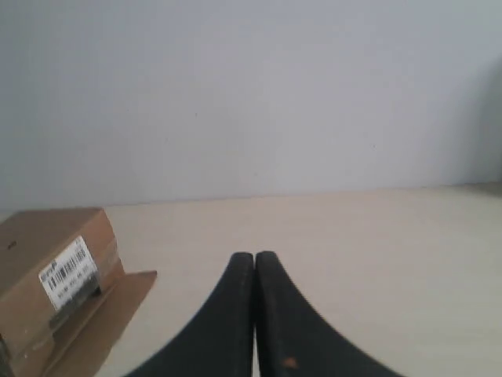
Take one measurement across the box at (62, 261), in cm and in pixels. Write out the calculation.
Physical span ≈ 17.8 cm
Endpoints: (62, 210), (62, 356)
Span in pixels = 356 − 210 = 146 px
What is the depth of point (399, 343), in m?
0.372
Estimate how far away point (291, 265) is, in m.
0.514
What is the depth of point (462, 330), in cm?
37.6
